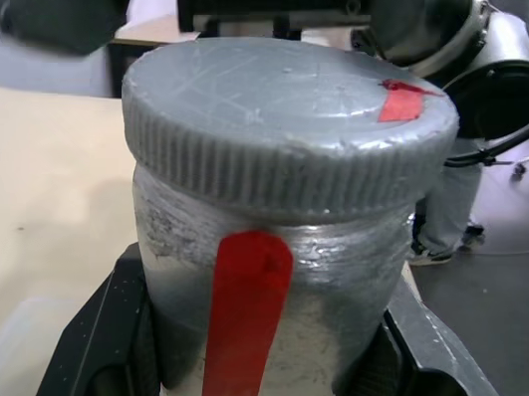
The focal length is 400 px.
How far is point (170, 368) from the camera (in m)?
0.070
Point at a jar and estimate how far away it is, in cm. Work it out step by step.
Pixel: (247, 351)
Endpoints: (139, 249), (407, 249)
Apparent span = 407 - 139 = 268 px
True span ≈ 4.1 cm
Depth = focal length * true span / apparent span = 400 * 4.1 / 268 = 6.1 cm
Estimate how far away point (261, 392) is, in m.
0.064
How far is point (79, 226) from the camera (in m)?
0.366
